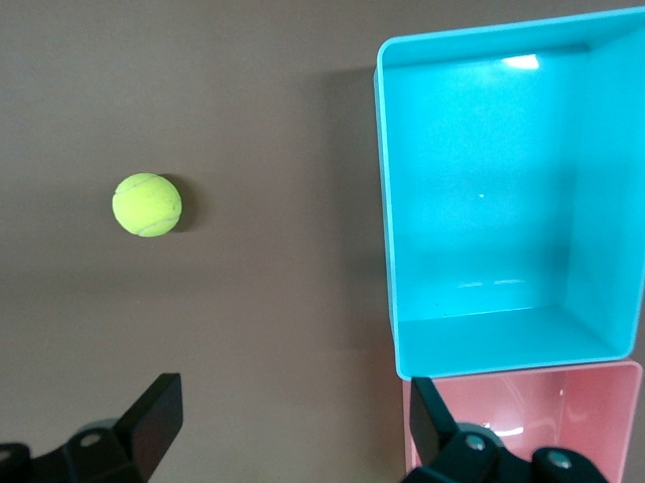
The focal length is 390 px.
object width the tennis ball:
6.8 cm
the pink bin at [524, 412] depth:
53.3 cm
